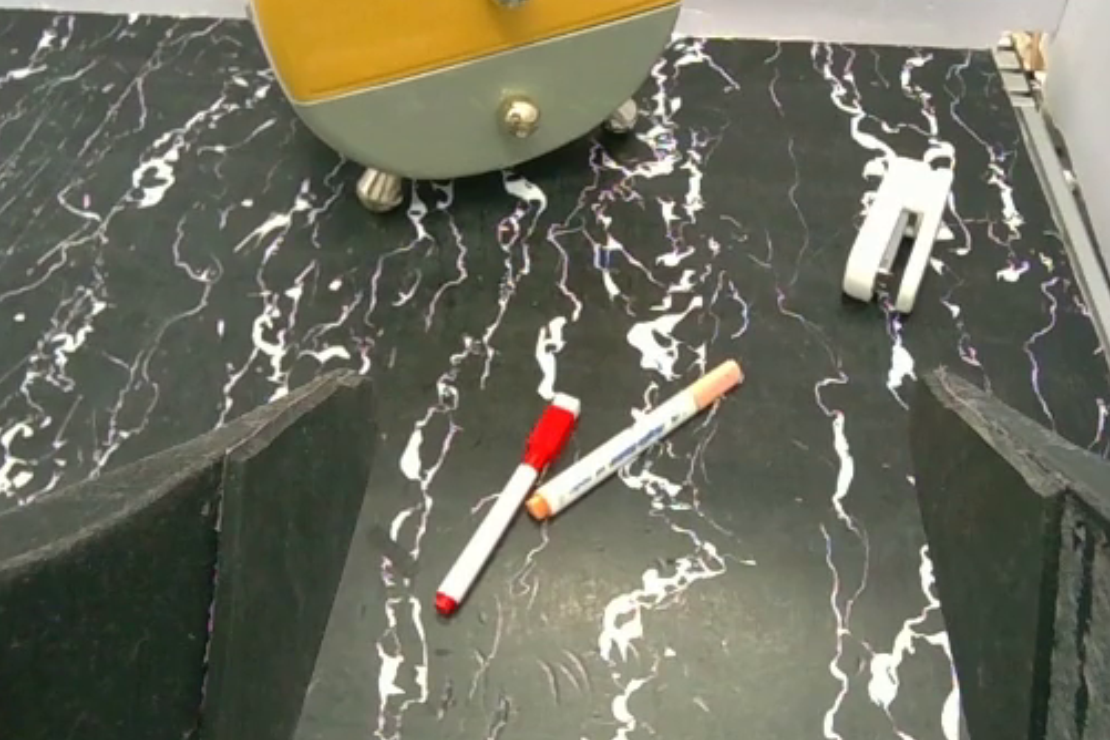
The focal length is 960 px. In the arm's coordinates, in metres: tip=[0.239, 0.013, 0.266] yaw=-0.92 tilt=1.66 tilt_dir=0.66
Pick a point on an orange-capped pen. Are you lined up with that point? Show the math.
Orange-capped pen: at (639, 437)
Spot straight below the gripper: below the image
Offset right in the image ≈ -0.003 m
Offset up in the image ≈ 0.167 m
Image right, in the arm's axes = (cos(yaw), sin(yaw)) = (cos(-0.92), sin(-0.92)) = (0.606, -0.796)
Image up, in the arm's axes = (-sin(yaw), cos(yaw)) = (0.796, 0.606)
Move = offset right × image right + offset up × image up = -0.003 × (0.606, -0.796) + 0.167 × (0.796, 0.606) = (0.131, 0.104) m
Target = tip + move = (0.239, 0.013) + (0.131, 0.104) = (0.370, 0.117) m
Length of the move = √(0.131² + 0.104²) = 0.167 m
Lined up (within 0.02 m)? 0.167 ≥ 0.02, so no
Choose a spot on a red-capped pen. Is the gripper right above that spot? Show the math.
Red-capped pen: at (506, 501)
Spot straight below the gripper: below the image
Offset right in the image ≈ -0.060 m
Offset up in the image ≈ 0.132 m
Image right, in the arm's axes = (cos(yaw), sin(yaw)) = (cos(-0.92), sin(-0.92)) = (0.606, -0.796)
Image up, in the arm's axes = (-sin(yaw), cos(yaw)) = (0.796, 0.606)
Move = offset right × image right + offset up × image up = -0.060 × (0.606, -0.796) + 0.132 × (0.796, 0.606) = (0.069, 0.128) m
Target = tip + move = (0.239, 0.013) + (0.069, 0.128) = (0.308, 0.141) m
Length of the move = √(0.069² + 0.128²) = 0.145 m
Lined up (within 0.02 m)? 0.145 ≥ 0.02, so no
